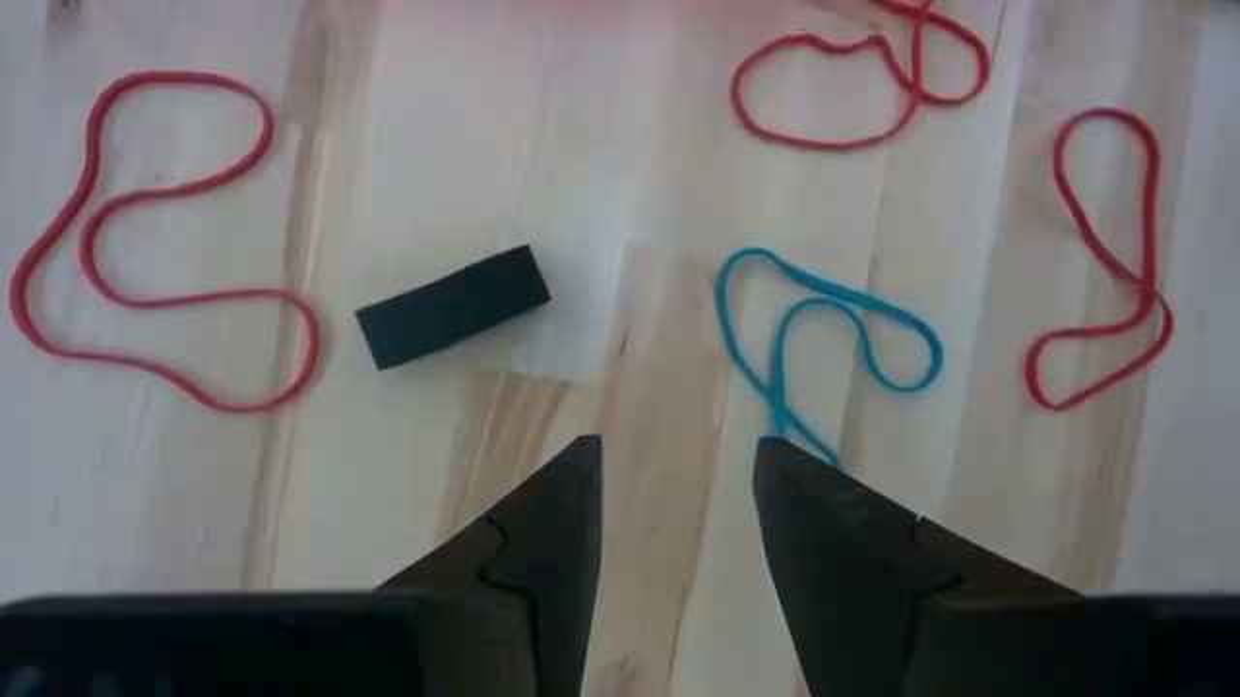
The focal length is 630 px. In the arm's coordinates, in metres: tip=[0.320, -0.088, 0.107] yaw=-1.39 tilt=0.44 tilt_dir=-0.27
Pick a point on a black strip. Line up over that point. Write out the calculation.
Black strip: at (423, 320)
Spot straight below the gripper: (597, 425)
Error right in the picture ≈ -0.054 m
Error up in the picture ≈ 0.032 m
Picture right, in the arm's axes = (cos(yaw), sin(yaw)) = (cos(-1.39), sin(-1.39)) = (0.180, -0.984)
Picture up, in the arm's axes = (-sin(yaw), cos(yaw)) = (0.984, 0.180)
Move = error right · picture right + error up · picture up = -0.054 · (0.180, -0.984) + 0.032 · (0.984, 0.180) = (0.022, 0.059) m
Target = tip + move = (0.320, -0.088) + (0.022, 0.059) = (0.342, -0.029) m
Length of the move = √(0.022² + 0.059²) = 0.063 m
Lined up to begin with (within 0.02 m)? 0.063 ≥ 0.02, so no
